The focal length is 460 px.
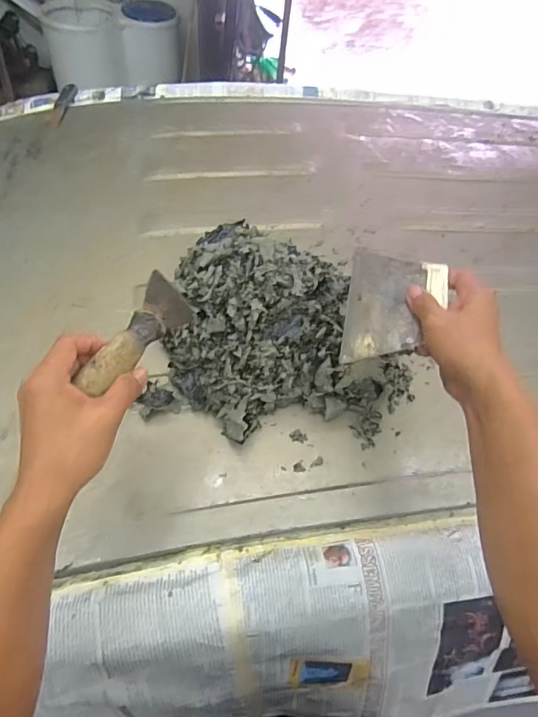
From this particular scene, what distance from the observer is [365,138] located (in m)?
0.93

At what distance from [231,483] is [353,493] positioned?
0.446 feet

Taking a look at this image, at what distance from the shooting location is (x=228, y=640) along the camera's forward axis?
0.44 meters

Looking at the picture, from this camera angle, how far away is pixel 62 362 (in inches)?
14.07

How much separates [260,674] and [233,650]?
0.150 feet

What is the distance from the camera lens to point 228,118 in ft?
3.11

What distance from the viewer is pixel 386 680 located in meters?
0.48

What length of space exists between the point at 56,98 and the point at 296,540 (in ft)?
3.63

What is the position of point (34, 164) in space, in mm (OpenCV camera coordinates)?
(-443, -366, 861)

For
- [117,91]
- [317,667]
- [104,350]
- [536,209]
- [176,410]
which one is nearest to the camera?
[104,350]

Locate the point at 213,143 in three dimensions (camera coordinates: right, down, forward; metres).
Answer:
(-0.106, -0.408, 0.867)

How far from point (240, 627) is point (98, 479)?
0.697 feet

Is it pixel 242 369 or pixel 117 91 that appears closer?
pixel 242 369

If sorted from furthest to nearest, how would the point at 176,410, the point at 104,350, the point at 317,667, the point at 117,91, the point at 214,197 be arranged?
the point at 117,91
the point at 214,197
the point at 176,410
the point at 317,667
the point at 104,350

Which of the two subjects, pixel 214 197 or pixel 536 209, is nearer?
pixel 214 197

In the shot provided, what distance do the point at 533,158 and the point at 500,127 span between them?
154 mm

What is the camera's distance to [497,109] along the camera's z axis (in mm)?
1154

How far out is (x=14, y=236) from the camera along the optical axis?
2.373 ft

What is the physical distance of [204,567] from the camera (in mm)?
471

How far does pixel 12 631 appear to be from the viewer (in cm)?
31.5

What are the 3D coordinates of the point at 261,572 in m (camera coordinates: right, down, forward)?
(-0.008, 0.214, 0.459)

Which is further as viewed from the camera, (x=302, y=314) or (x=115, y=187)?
(x=115, y=187)

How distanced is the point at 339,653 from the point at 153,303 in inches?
15.35
